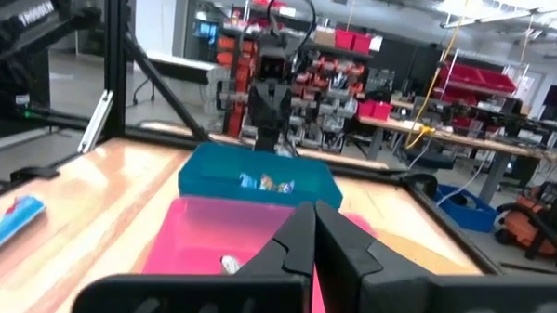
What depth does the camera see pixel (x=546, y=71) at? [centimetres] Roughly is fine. 398 cm
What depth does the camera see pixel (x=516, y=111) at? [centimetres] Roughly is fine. 329 cm
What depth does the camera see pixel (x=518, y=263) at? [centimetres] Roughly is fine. 201 cm
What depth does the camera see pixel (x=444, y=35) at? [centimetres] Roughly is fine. 417 cm
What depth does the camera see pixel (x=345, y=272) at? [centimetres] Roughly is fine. 6 cm
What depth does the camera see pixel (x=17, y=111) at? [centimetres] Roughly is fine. 66 cm
